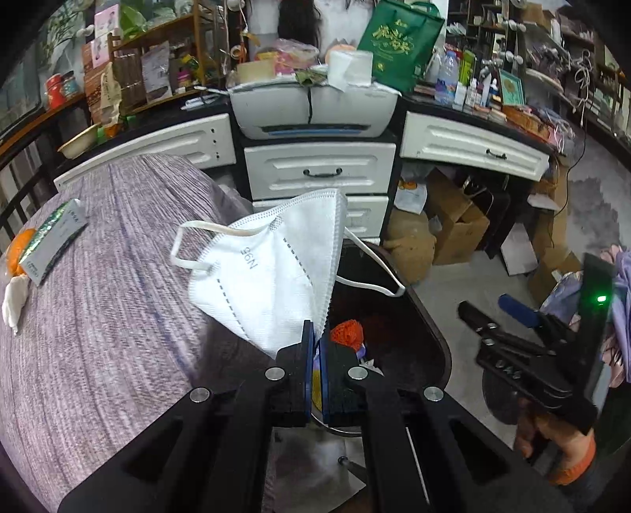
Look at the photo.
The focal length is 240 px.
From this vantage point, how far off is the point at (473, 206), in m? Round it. The depth is 0.97m.
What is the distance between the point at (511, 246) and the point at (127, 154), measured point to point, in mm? It comes to 1841mm.
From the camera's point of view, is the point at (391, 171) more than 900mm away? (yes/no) no
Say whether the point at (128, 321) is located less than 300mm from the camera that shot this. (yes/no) yes
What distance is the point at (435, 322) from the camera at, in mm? The depth is 898mm.
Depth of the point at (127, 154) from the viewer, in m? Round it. Looks like 0.49m.
